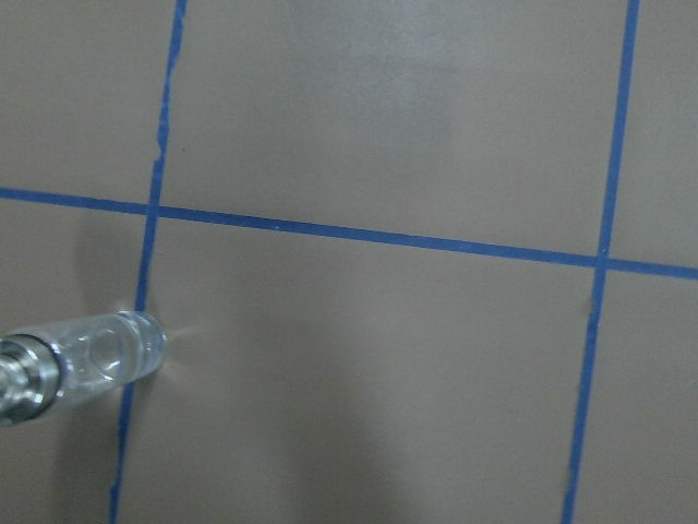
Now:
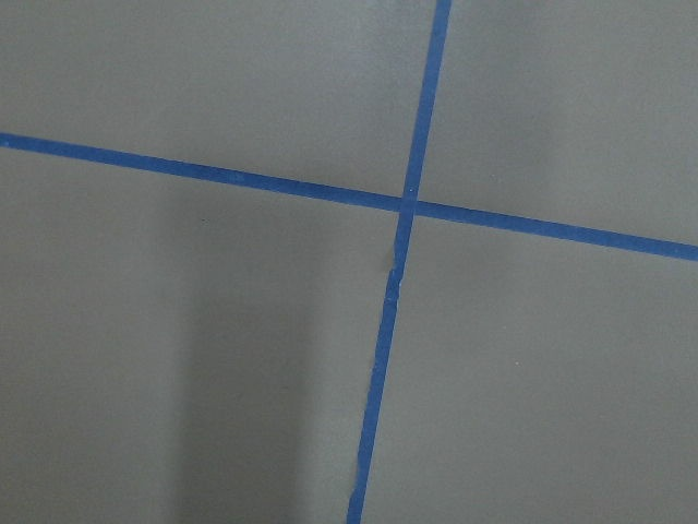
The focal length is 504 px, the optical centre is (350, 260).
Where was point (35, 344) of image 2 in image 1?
[303, 387]
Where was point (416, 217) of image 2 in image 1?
[608, 271]
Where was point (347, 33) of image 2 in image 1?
[547, 130]
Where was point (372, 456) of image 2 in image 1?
[582, 463]
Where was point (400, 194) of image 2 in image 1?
[595, 254]
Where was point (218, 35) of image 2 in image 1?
[445, 135]
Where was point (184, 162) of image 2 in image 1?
[421, 235]
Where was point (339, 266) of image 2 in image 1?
[549, 313]
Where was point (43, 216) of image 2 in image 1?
[307, 283]
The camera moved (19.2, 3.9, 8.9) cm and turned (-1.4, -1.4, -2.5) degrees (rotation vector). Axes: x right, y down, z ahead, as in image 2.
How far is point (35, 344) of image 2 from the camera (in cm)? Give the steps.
Same point in image 1: (303, 387)
Lens distortion: small
Without the rotation = (303, 387) rotated by (1.4, 1.4, 2.5) degrees = (310, 372)
Disparity in x = 310 − 35 = 275 px
Pixels from centre = 310 − 350 = -40 px
Depth = (focal length × move right − pixels from centre × move ahead) / disparity = (504 × 19.2 − (-40) × 8.9) / 275 = (9676.8 − (-356)) / 275 = 10032.8 / 275 = 36.5 cm
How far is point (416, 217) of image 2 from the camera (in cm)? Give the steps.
Same point in image 1: (608, 271)
Lens distortion: small
Without the rotation = (608, 271) rotated by (1.4, 1.4, 2.5) degrees = (623, 270)
Disparity in x = 623 − 416 = 207 px
Pixels from centre = 623 − 350 = 273 px
Depth = (focal length × move right − pixels from centre × move ahead) / disparity = (504 × 19.2 − 273 × 8.9) / 207 = (9676.8 − 2429.7) / 207 = 7247.1 / 207 = 35.0 cm
